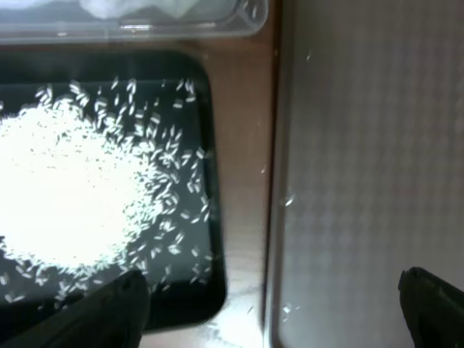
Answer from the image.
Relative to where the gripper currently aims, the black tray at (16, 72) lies 6.7 in to the left and 1.7 in up.
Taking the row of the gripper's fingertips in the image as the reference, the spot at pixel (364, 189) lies above it.
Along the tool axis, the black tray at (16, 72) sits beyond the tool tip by 5.7 in.
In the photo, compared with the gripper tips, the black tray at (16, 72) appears higher.
